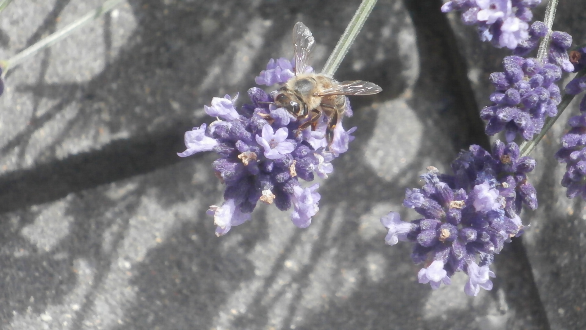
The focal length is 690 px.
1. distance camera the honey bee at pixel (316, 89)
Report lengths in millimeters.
about 89 mm
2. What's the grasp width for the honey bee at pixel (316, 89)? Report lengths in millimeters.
about 15 mm
